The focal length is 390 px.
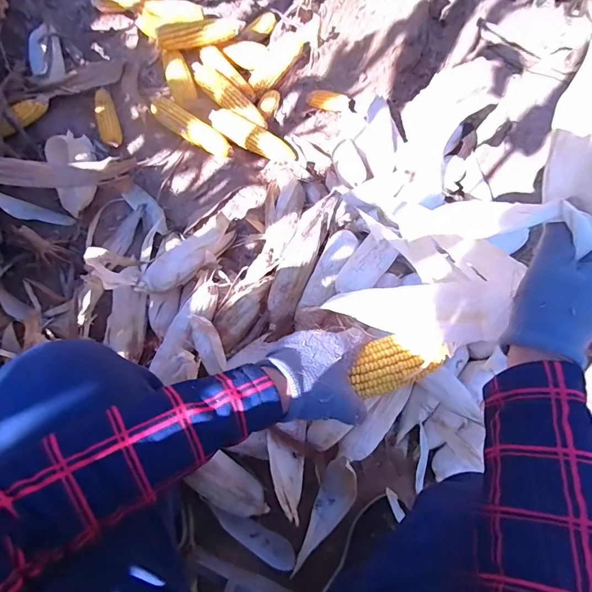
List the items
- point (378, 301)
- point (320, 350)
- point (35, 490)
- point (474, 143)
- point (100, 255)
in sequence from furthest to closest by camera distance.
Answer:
point (474, 143) > point (100, 255) > point (378, 301) > point (320, 350) > point (35, 490)

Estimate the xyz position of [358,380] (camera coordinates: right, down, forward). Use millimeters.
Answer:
(58, 79, 363)

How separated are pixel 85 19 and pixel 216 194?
0.59m

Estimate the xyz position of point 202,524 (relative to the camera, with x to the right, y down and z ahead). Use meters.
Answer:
(-0.153, 0.374, 0.638)

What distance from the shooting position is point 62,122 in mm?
853

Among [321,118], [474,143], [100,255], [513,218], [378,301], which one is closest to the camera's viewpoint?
[513,218]

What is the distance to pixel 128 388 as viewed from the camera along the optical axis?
0.34 m

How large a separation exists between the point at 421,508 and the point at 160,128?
2.777ft

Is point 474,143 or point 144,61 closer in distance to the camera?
point 474,143

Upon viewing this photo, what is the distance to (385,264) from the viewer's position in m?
0.65

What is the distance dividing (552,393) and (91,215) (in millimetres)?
816

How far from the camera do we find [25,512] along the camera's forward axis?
22.4 centimetres

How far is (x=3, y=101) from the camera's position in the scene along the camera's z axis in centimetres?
80.5

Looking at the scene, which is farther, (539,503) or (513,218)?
(513,218)

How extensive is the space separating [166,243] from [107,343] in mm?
215

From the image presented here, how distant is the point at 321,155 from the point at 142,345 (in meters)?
0.55

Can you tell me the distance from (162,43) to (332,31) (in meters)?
0.41

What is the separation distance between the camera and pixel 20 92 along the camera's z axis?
2.748 feet

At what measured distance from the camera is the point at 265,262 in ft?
2.44

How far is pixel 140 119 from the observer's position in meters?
0.85

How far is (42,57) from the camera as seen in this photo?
865mm

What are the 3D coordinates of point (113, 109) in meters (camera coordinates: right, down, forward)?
(-0.402, -0.410, 0.858)

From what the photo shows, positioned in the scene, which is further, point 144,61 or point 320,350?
point 144,61
